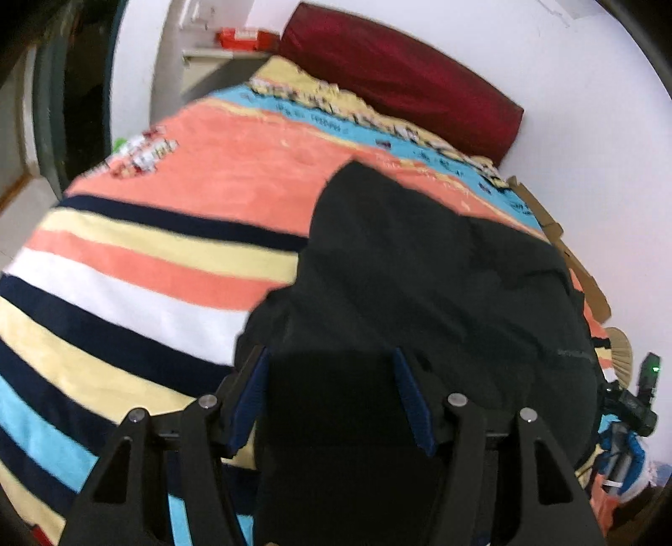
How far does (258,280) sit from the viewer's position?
0.235 metres

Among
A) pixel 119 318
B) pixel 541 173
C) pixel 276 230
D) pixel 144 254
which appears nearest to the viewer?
pixel 119 318

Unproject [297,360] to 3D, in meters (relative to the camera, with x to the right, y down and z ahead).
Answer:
(-0.016, 0.036, 0.115)

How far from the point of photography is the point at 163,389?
0.147 meters

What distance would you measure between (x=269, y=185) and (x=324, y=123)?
0.559 metres

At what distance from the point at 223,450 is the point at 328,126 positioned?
0.869 m

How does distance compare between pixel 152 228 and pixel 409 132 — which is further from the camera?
pixel 409 132

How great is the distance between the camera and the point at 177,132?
1.307ft

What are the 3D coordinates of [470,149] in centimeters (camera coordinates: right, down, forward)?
(80.2, -78.0, 119.7)

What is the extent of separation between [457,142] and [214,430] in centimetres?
158.2

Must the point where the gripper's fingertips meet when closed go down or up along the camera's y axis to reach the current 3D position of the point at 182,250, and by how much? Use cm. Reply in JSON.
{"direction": "up", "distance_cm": 6.8}

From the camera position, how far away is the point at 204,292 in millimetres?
210

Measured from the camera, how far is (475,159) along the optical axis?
119.7cm

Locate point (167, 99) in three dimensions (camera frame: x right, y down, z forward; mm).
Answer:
(-680, -759, 691)

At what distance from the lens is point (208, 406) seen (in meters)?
0.067

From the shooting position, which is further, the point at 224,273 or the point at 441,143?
the point at 441,143

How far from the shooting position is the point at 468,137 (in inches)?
45.26

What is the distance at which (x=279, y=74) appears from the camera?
0.884 metres

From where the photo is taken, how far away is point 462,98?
995 mm

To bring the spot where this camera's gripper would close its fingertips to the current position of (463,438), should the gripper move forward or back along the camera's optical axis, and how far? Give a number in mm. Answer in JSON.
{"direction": "back", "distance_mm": 77}

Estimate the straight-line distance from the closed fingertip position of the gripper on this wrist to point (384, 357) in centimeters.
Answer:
2.9

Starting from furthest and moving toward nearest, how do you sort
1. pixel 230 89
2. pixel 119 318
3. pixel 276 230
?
pixel 230 89 → pixel 276 230 → pixel 119 318

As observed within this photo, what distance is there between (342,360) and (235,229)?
209 millimetres

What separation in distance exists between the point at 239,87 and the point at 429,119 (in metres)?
0.957

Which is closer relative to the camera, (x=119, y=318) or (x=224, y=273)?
(x=119, y=318)

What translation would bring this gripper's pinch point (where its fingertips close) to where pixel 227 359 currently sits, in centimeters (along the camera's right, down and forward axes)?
(-8.2, 2.5, 5.2)

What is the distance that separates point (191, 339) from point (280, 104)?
0.877 metres
